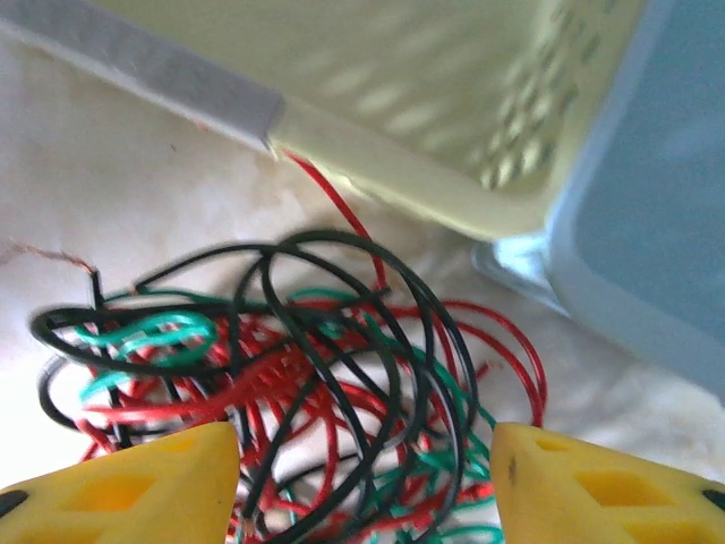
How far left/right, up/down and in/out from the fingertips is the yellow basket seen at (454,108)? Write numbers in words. right: one inch / up: two inches / forward: five inches
